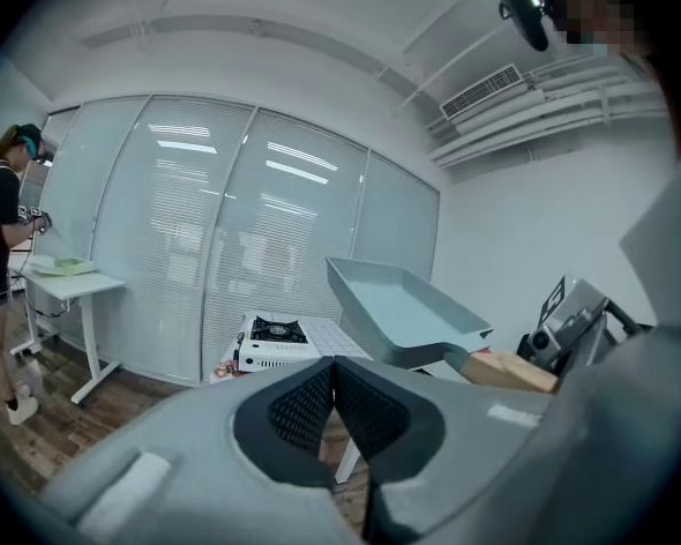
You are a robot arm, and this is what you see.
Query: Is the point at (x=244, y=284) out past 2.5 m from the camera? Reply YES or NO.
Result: NO.
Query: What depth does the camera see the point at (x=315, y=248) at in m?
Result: 1.33
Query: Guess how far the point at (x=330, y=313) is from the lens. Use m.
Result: 1.41
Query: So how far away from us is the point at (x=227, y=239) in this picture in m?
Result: 1.09
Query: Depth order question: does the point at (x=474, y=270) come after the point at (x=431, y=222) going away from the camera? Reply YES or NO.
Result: NO.
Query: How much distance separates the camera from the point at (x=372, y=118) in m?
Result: 1.44
